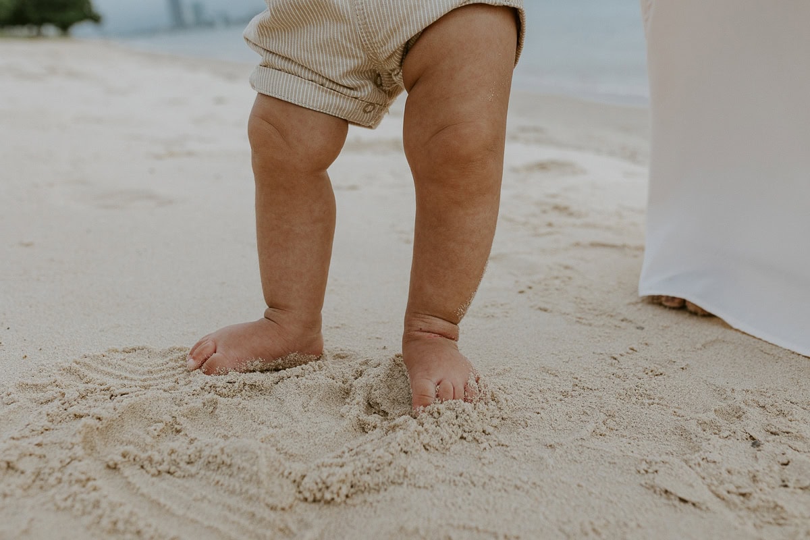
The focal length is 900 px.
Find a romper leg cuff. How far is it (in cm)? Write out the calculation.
Location: (315, 96)
Endpoints: (250, 75), (381, 119)
Size in pixels = √((381 − 250)² + (119 − 75)²) = 138 px
True size ≈ 10.7 cm
Distance from the camera = focal length × true size ÷ size in pixels = 900 × 10.7 ÷ 138 = 69.8 cm
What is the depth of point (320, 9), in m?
0.67
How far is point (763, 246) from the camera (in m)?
0.82
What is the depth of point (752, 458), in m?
0.60
